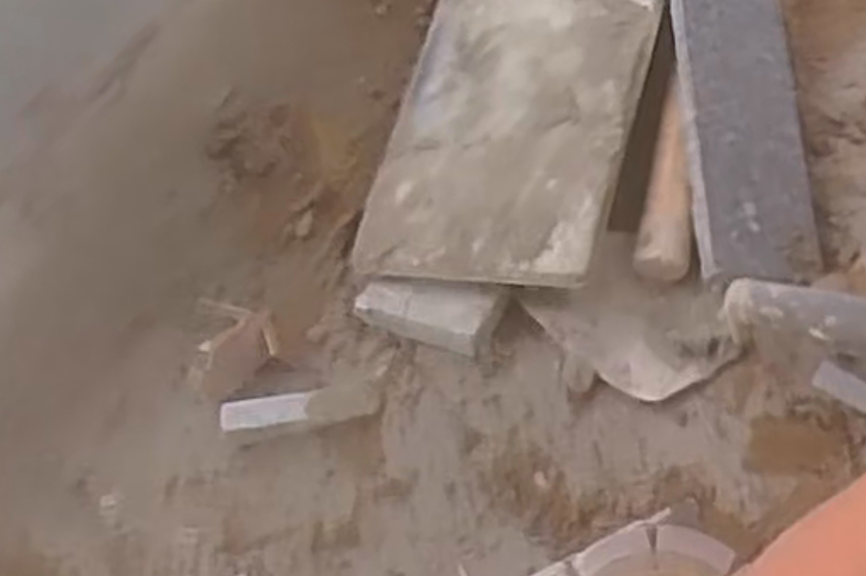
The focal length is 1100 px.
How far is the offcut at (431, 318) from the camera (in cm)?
65.3
